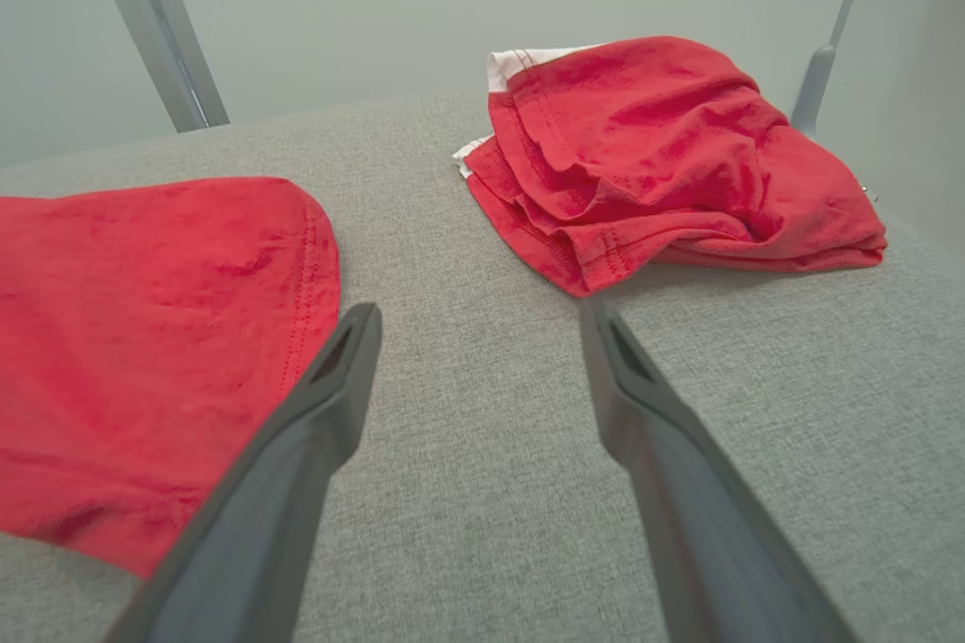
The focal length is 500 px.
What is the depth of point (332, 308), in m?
0.216
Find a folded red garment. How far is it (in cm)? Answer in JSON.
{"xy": [665, 157], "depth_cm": 22.5}
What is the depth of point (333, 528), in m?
0.158
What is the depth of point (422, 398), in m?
0.188
